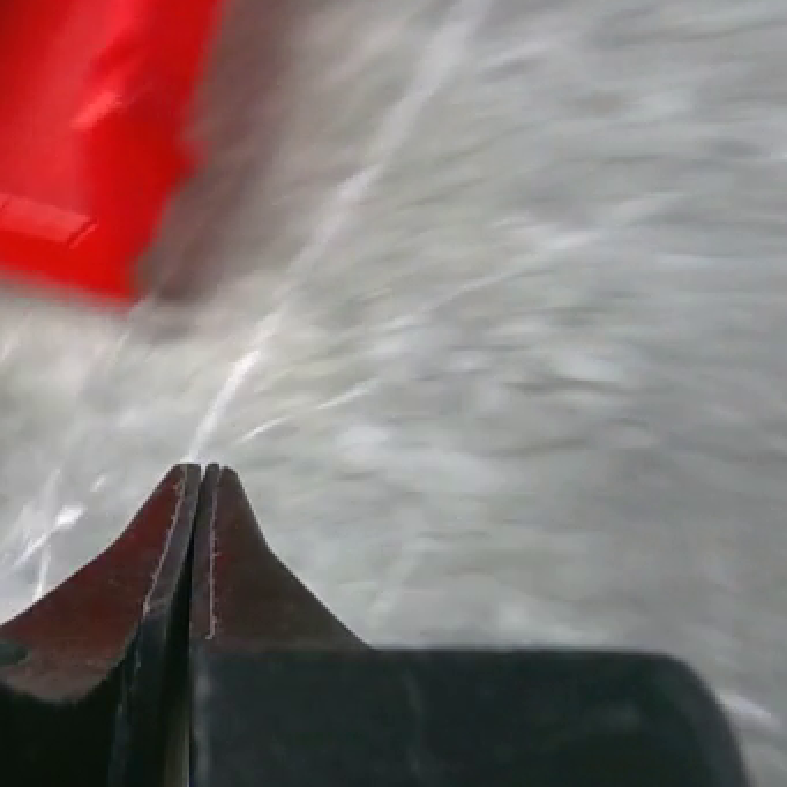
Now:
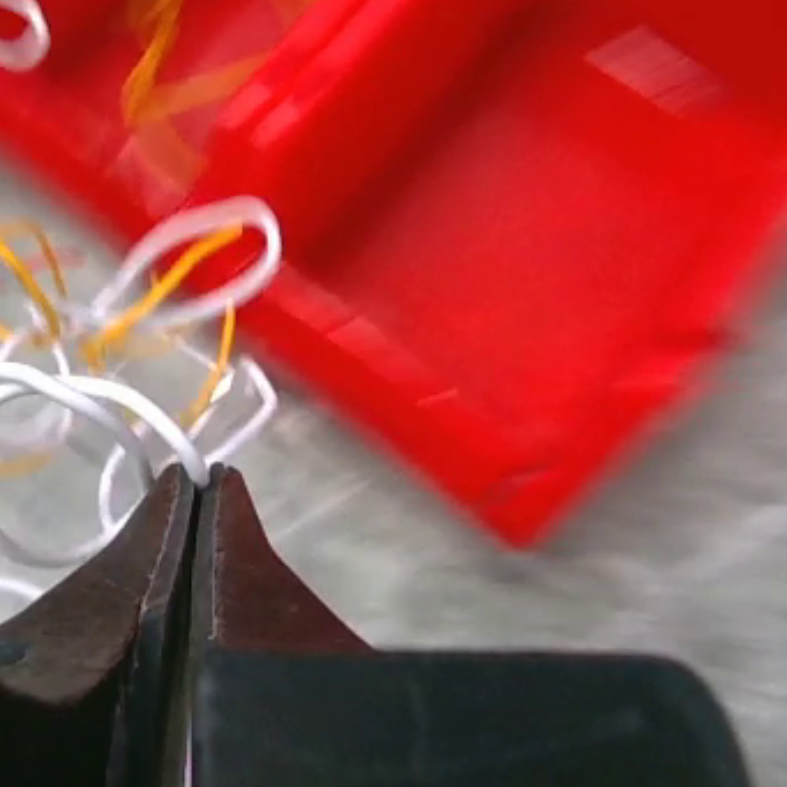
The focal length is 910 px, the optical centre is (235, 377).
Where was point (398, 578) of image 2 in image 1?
[81, 380]
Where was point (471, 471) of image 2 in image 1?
[53, 255]
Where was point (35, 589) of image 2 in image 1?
out of view
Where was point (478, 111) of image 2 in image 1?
out of view
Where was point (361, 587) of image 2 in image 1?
[56, 400]
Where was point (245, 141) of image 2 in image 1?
out of view
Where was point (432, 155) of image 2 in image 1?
out of view
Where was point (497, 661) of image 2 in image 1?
on the gripper
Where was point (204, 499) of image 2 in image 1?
on the gripper
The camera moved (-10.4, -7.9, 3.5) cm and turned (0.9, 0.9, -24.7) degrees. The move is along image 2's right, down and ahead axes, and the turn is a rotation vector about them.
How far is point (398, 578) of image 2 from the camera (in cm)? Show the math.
In image 1: (81, 380)
Lens distortion: small
Corrected for the turn = (81, 380) rotated by (-0.9, -0.9, 24.7) degrees = (77, 326)
Shift in x = 77 - 398 = -321 px
Pixels from centre = 77 - 235 = -158 px
Depth = (focal length * move right - pixels from centre * move ahead) / shift = (910 * (-10.4) - (-158) * 3.5) / (-321) = (-9464 - (-553)) / (-321) = -8911 / (-321) = 27.8 cm
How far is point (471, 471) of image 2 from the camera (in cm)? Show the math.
In image 1: (53, 255)
Lens distortion: small
Corrected for the turn = (53, 255) rotated by (-0.9, -0.9, 24.7) degrees = (104, 201)
Shift in x = 104 - 471 = -367 px
Pixels from centre = 104 - 235 = -131 px
Depth = (focal length * move right - pixels from centre * move ahead) / shift = (910 * (-10.4) - (-131) * 3.5) / (-367) = (-9464 - (-458.5)) / (-367) = -9005.5 / (-367) = 24.5 cm
